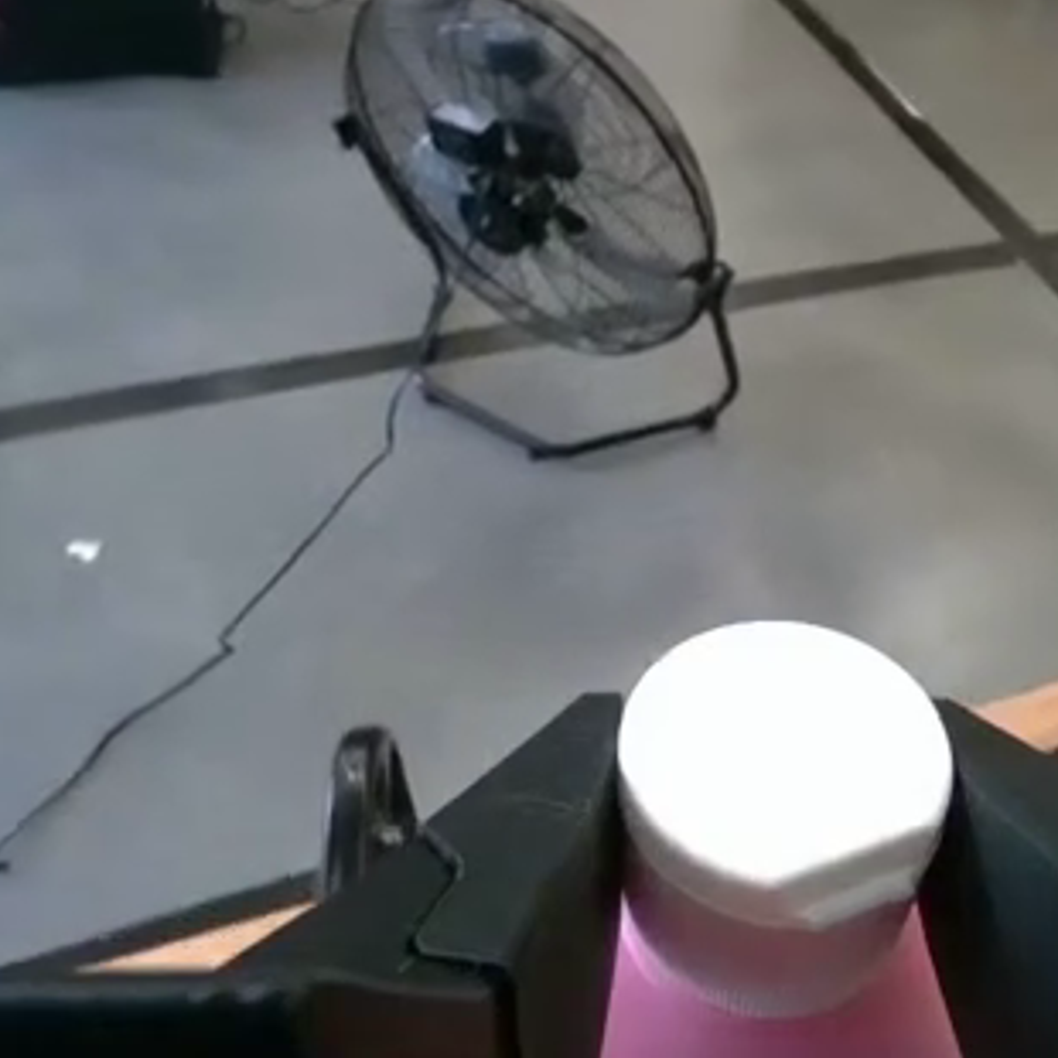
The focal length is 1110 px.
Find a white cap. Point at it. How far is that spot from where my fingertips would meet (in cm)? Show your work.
Where the fingertips would meet: pixel (782, 769), depth ≈ 11.0 cm
White cap: pixel (783, 732), depth ≈ 8.8 cm
Forward = object depth - fingertip depth = 8.8 - 11.0 = -2.2 cm
Right of the fingertips ≈ -0.2 cm
Down from the fingertips ≈ -0.7 cm
Distance = sqrt(forward^2 + right^2 + down^2) = sqrt((-2.2)^2 + (-0.2)^2 + (-0.7)^2) = 2.3 cm
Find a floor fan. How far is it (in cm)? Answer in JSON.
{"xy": [510, 127], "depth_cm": 131.9}
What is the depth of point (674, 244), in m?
1.38
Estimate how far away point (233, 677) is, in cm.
131.0
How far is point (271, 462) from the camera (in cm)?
155.0
